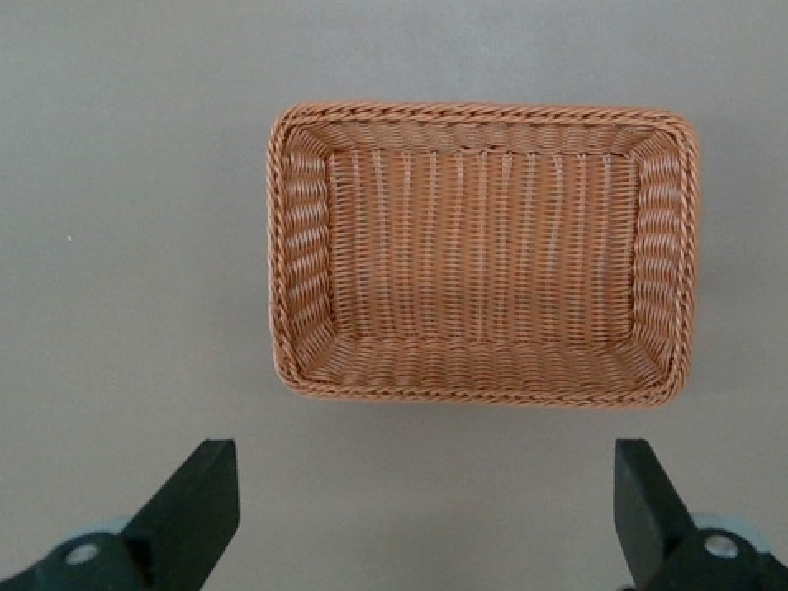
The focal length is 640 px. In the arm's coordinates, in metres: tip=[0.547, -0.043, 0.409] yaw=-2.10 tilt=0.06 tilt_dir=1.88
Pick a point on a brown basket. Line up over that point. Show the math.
Brown basket: pixel (471, 253)
Where the gripper would land: (475, 219)
Error right in the image ≈ -0.004 m
Error up in the image ≈ -0.030 m
Image right, in the arm's axes = (cos(yaw), sin(yaw)) = (cos(-2.10), sin(-2.10)) = (-0.505, -0.863)
Image up, in the arm's axes = (-sin(yaw), cos(yaw)) = (0.863, -0.505)
Move = error right × image right + error up × image up = -0.004 × (-0.505, -0.863) + (-0.030) × (0.863, -0.505) = (-0.024, 0.019) m
Goal = tip + move = (0.547, -0.043) + (-0.024, 0.019) = (0.523, -0.024) m
Distance to move = √((-0.024)² + 0.019²) = 0.031 m
Lined up already (within 0.02 m)? 0.031 ≥ 0.02, so no
